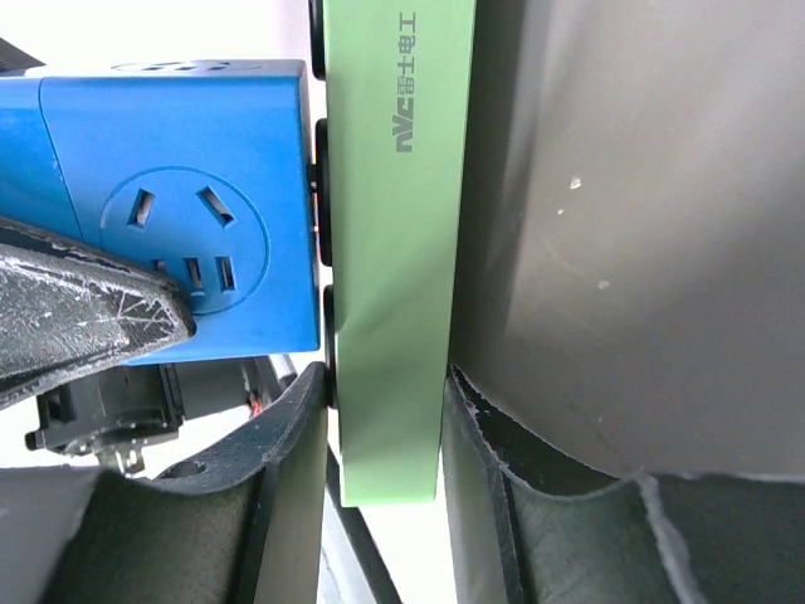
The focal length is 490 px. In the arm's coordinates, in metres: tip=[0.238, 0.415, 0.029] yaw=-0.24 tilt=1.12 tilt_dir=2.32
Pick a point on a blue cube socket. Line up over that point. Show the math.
Blue cube socket: at (164, 164)
Going straight down, the gripper lands at: (443, 358)
Gap right in the picture ≈ 0.012 m (measured parallel to the ground, though from here the point appears left of the landing spot)
Gap up in the picture ≈ 0.064 m
Picture right, in the arm's axes = (cos(yaw), sin(yaw)) = (cos(-0.24), sin(-0.24)) = (0.971, -0.238)
Picture up, in the arm's axes = (-sin(yaw), cos(yaw)) = (0.238, 0.971)
Move = gap right × picture right + gap up × picture up = 0.012 × (0.971, -0.238) + 0.064 × (0.238, 0.971) = (0.027, 0.059) m
New position = tip + move = (0.238, 0.415) + (0.027, 0.059) = (0.265, 0.474) m
Distance to move = √(0.027² + 0.059²) = 0.065 m
Already lined up (within 0.02 m)? 0.065 ≥ 0.02, so no
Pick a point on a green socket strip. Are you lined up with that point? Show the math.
Green socket strip: at (398, 55)
Going straight down, the gripper lands at: (443, 358)
Gap right in the picture ≈ 0.021 m (measured parallel to the ground, though from here the point appears left of the landing spot)
Gap up in the picture ≈ 0.084 m
Picture right, in the arm's axes = (cos(yaw), sin(yaw)) = (cos(-0.24), sin(-0.24)) = (0.971, -0.238)
Picture up, in the arm's axes = (-sin(yaw), cos(yaw)) = (0.238, 0.971)
Move = gap right × picture right + gap up × picture up = 0.021 × (0.971, -0.238) + 0.084 × (0.238, 0.971) = (0.040, 0.077) m
New position = tip + move = (0.238, 0.415) + (0.040, 0.077) = (0.278, 0.492) m
Distance to move = √(0.040² + 0.077²) = 0.087 m
Lined up (within 0.02 m)? 0.087 ≥ 0.02, so no
